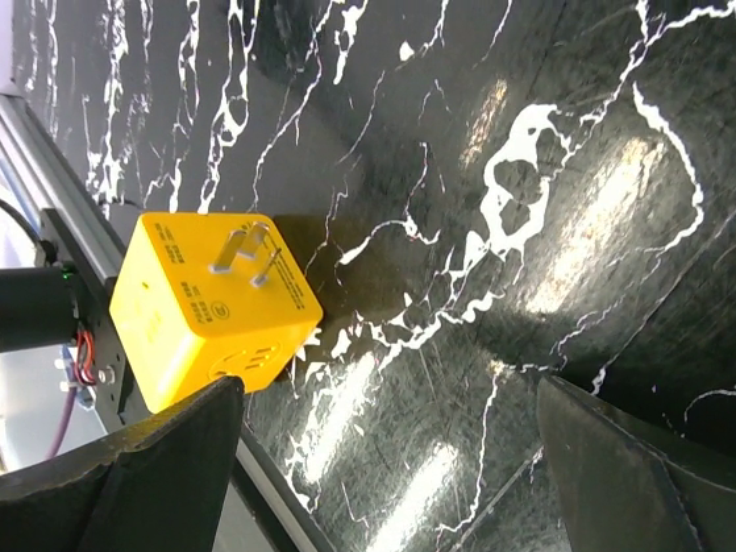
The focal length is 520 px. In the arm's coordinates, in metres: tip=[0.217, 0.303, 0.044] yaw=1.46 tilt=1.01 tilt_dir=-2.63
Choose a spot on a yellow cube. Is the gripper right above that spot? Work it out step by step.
Yellow cube: pixel (215, 302)
Going straight down, the gripper lands at: (459, 370)
Error right in the image ≈ -0.076 m
Error up in the image ≈ 0.023 m
Image right, in the arm's axes = (cos(yaw), sin(yaw)) = (cos(1.46), sin(1.46)) = (0.111, 0.994)
Image up, in the arm's axes = (-sin(yaw), cos(yaw)) = (-0.994, 0.111)
Move = error right × image right + error up × image up = -0.076 × (0.111, 0.994) + 0.023 × (-0.994, 0.111) = (-0.031, -0.073) m
Goal = tip + move = (0.217, 0.303) + (-0.031, -0.073) = (0.186, 0.230) m
Distance to move = √((-0.031)² + (-0.073)²) = 0.079 m
Lined up (within 0.02 m)? 0.079 ≥ 0.02, so no
